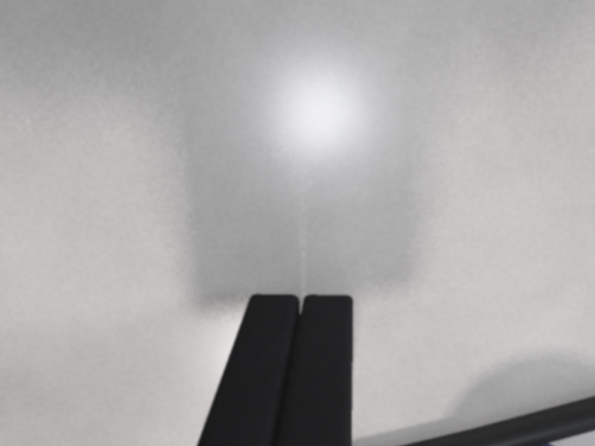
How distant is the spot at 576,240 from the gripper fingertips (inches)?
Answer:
2
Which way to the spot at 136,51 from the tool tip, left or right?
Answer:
left
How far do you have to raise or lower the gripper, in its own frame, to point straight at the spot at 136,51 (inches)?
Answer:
up 2
